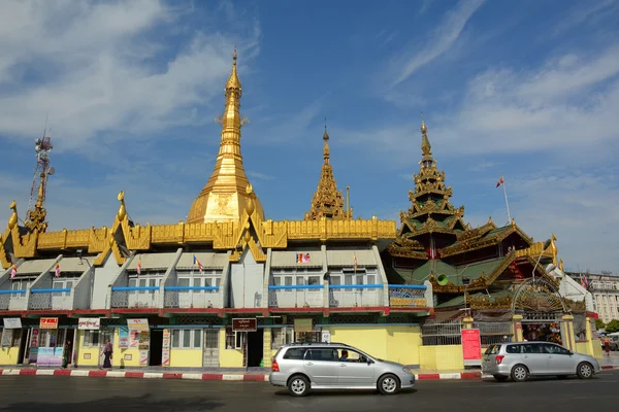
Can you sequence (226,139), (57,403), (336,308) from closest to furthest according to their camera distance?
(57,403)
(336,308)
(226,139)

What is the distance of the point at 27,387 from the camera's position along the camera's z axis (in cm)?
1669

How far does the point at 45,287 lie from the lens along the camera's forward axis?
27.4 meters

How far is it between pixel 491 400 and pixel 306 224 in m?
14.9

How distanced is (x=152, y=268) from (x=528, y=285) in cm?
2017

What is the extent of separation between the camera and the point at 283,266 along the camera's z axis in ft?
83.2

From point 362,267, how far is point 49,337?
55.3 ft

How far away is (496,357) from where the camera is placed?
1770cm

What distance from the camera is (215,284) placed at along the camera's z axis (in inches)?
1020

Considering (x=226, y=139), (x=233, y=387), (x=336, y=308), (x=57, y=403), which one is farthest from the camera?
(x=226, y=139)

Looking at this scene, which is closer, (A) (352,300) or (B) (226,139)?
(A) (352,300)

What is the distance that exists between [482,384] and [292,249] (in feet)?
41.0

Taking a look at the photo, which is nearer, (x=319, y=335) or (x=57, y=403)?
(x=57, y=403)

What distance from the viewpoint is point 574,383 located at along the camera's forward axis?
16188 millimetres

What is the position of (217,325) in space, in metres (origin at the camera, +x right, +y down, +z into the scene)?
(-4.48, 5.83, 24.03)

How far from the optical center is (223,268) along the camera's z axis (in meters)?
25.9

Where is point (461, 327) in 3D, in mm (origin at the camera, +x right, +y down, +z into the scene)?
(7123, 5674, 23203)

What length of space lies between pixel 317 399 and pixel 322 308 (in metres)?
9.47

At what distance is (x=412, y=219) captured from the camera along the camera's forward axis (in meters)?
37.0

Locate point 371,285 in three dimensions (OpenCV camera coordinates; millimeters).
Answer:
(2937, 3763, 23328)

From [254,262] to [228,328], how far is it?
3.61 m

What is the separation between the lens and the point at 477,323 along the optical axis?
23.5m

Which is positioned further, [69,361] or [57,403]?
[69,361]
